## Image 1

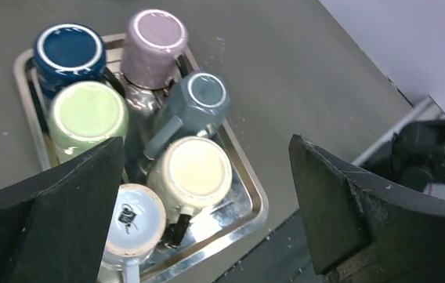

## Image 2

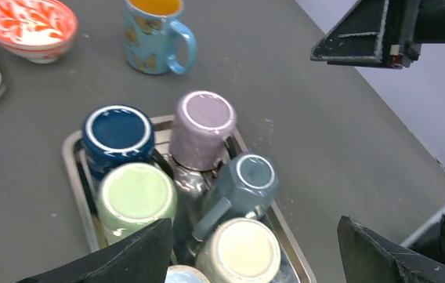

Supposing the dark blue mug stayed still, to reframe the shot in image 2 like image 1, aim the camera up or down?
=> down
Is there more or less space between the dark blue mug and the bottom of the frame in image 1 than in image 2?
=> more
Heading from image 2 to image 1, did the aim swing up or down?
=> down
